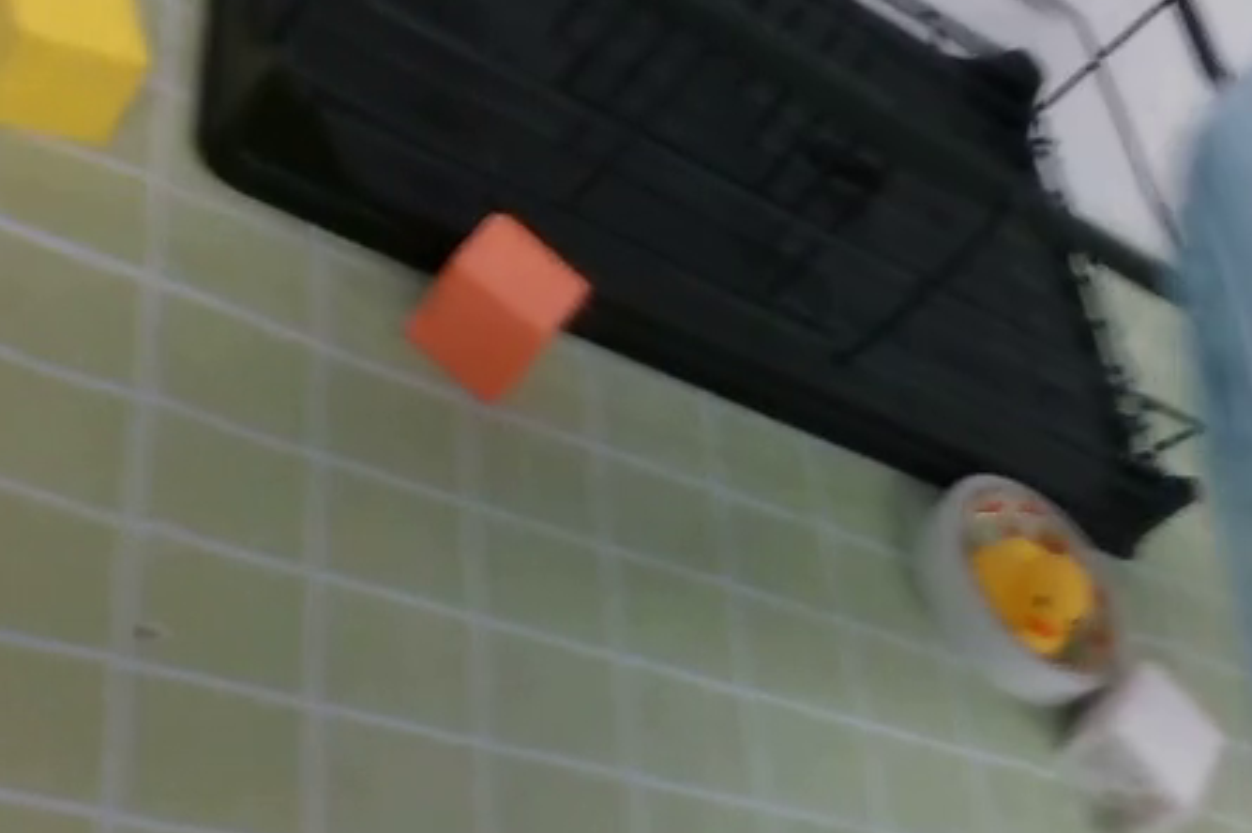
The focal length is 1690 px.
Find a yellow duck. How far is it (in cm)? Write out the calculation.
Pixel: (1039, 589)
Edge pixels: (991, 544), (1073, 625)
Apparent size = √((1073 - 991)² + (625 - 544)²) = 115 px
Physical size ≈ 4.2 cm
Depth = focal length · physical size / apparent size = 1690 · 4.2 / 115 = 61.7 cm
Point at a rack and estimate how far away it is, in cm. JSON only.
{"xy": [628, 46], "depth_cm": 68.7}
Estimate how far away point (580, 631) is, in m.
0.504
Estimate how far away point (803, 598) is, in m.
0.578
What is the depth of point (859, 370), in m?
0.640
